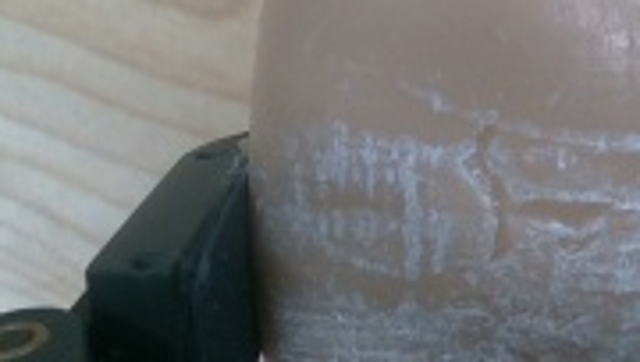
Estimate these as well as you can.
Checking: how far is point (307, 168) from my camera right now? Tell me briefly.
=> That's 77 mm.
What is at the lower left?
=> It is a dark, angular part that looks like a piece of the gripper.
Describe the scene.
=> A smooth, brownish-tan object with whitish scuffs and cracks fills the right side of this blurry close-up. A dark gripper part sits against its left edge, and a pale surface with wood grain shows behind them.
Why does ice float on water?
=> Ice floats because it is less dense than liquid water.
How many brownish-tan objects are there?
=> Just one.
